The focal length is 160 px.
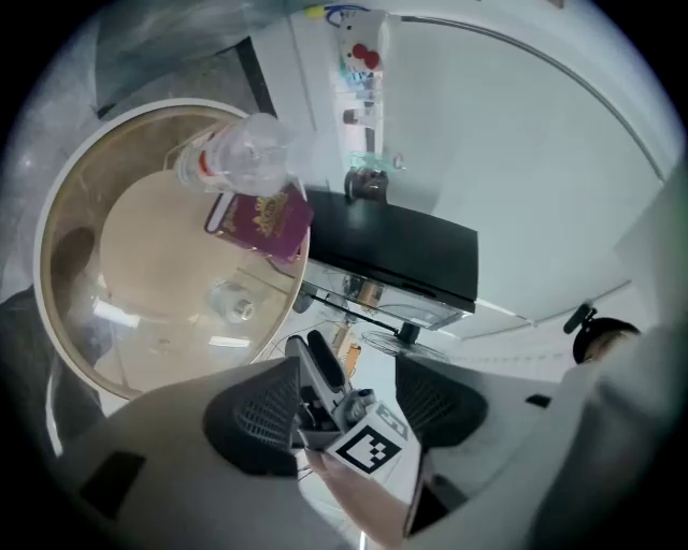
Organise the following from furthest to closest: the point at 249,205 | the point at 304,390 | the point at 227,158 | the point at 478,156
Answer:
the point at 478,156 → the point at 249,205 → the point at 304,390 → the point at 227,158

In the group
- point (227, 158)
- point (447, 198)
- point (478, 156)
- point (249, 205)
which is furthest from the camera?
point (447, 198)

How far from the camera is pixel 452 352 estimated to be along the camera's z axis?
3.08 metres

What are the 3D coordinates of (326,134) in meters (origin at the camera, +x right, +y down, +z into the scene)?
(-0.083, -0.584, 0.540)

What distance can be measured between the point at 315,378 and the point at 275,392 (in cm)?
11.8

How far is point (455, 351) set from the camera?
9.823ft

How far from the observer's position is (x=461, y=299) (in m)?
0.49

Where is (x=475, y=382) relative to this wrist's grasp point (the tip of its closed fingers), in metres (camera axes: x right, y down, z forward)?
(0.039, -0.015, -0.067)

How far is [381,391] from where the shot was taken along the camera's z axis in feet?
11.20

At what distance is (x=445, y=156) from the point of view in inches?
23.02

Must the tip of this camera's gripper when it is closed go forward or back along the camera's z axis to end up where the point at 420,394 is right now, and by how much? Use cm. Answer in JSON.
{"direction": "back", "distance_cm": 4.6}

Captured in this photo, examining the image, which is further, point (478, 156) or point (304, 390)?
point (478, 156)

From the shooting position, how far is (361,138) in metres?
0.69

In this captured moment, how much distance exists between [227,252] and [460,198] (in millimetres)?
1124

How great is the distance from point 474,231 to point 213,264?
3.489 feet

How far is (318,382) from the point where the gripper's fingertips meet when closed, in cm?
9.9

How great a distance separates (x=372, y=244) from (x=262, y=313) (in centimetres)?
48.5

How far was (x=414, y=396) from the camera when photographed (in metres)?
0.07

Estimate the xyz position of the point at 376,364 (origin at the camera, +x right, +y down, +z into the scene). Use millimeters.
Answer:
(757, 2211, 3703)

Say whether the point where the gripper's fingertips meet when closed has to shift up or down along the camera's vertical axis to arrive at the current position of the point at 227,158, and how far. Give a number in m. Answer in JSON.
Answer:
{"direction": "up", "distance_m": 0.142}

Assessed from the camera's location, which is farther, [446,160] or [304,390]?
[446,160]

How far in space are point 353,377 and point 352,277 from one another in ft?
13.08

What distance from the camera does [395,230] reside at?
64.8cm

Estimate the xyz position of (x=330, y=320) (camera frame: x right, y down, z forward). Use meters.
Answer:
(-0.243, 0.690, 2.441)

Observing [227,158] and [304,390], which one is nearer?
[227,158]

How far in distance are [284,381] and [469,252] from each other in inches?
29.18

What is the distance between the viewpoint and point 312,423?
0.16 m
